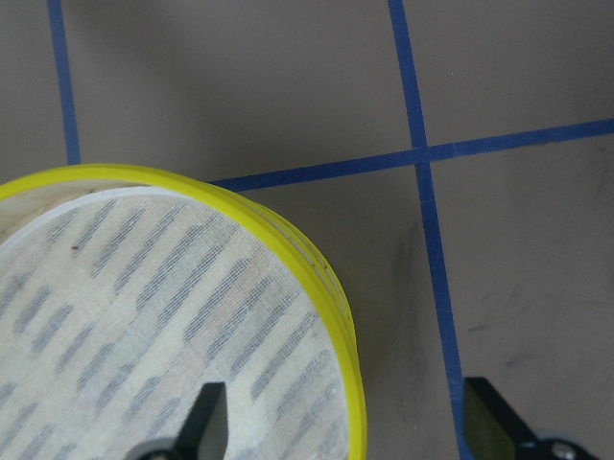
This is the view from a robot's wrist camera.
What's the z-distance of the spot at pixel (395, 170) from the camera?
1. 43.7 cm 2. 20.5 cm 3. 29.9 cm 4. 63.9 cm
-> 3. 29.9 cm
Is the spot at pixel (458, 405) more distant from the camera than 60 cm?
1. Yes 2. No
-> 2. No
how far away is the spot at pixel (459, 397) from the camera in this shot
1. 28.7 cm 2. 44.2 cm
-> 1. 28.7 cm
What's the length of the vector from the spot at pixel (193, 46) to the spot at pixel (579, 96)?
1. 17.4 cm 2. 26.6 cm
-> 2. 26.6 cm
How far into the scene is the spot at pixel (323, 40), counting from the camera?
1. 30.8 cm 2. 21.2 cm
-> 1. 30.8 cm
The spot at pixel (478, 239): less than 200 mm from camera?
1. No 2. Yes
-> 1. No
